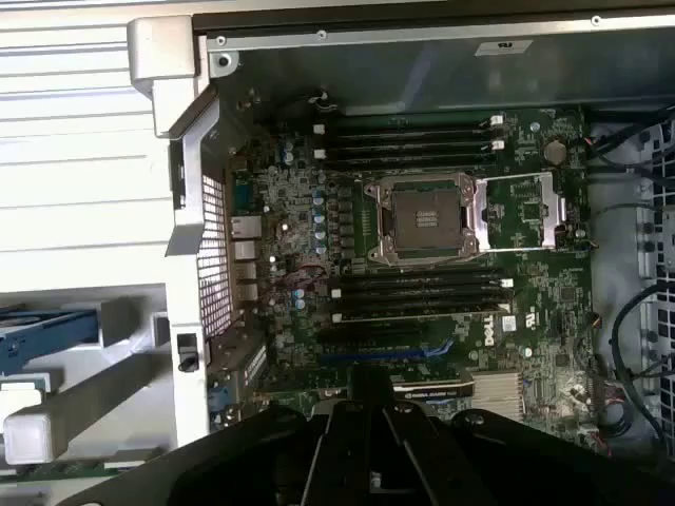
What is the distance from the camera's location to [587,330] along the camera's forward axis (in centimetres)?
35.1

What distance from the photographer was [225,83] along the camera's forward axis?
0.223 meters

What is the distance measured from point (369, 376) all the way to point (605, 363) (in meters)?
0.318

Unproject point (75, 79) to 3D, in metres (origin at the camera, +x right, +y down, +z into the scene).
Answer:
(-0.238, -0.162, 0.374)

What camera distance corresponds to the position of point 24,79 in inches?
14.73

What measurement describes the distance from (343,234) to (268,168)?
0.280ft

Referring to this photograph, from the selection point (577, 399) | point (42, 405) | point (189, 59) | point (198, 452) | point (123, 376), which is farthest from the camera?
point (577, 399)

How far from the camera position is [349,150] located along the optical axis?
35.2cm

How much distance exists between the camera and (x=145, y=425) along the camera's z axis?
0.376m

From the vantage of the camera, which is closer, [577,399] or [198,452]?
[198,452]

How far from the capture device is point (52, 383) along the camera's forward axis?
36.5cm

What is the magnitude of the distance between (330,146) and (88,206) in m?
0.228

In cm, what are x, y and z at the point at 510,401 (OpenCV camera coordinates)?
(14.8, 12.2, 35.4)

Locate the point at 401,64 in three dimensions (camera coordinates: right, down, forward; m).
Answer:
(0.038, -0.116, 0.248)

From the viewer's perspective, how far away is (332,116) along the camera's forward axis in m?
0.345

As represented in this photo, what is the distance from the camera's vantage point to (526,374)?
359 millimetres

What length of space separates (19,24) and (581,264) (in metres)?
0.544

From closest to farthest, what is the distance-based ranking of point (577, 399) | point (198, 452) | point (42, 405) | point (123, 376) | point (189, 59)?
point (198, 452)
point (189, 59)
point (42, 405)
point (123, 376)
point (577, 399)

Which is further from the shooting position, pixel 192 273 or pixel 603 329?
pixel 603 329

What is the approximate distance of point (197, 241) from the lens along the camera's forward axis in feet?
0.699

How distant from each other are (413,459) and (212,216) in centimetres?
22.3

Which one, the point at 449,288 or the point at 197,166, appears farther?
the point at 449,288

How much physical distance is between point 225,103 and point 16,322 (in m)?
0.241
